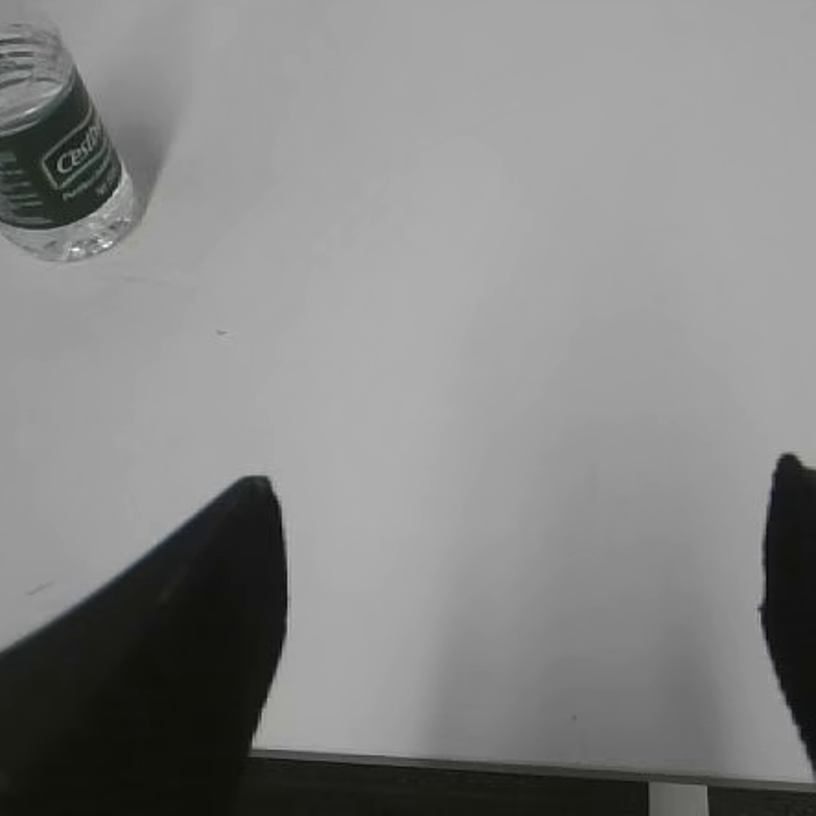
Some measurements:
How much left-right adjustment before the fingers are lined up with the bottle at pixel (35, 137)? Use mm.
184 millimetres left

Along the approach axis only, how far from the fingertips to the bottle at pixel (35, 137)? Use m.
0.257 metres

